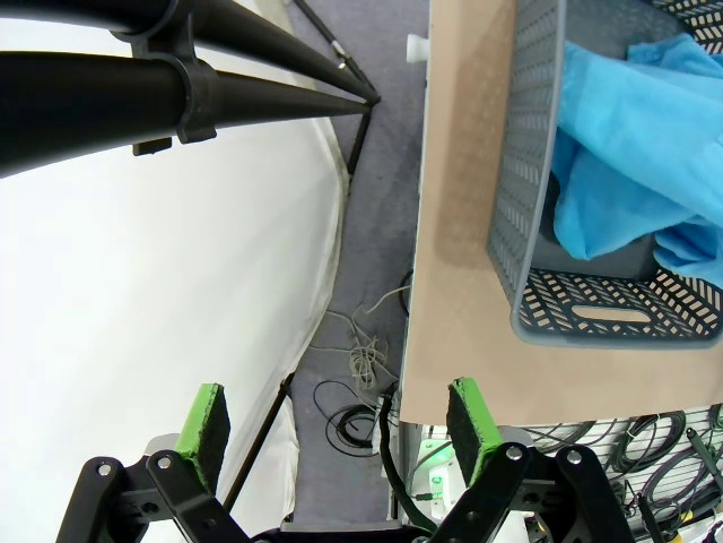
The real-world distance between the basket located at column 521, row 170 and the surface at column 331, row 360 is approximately 1259 millimeters.
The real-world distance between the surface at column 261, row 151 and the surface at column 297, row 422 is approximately 1211 millimeters.
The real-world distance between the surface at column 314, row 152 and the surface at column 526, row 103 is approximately 770 millimeters.
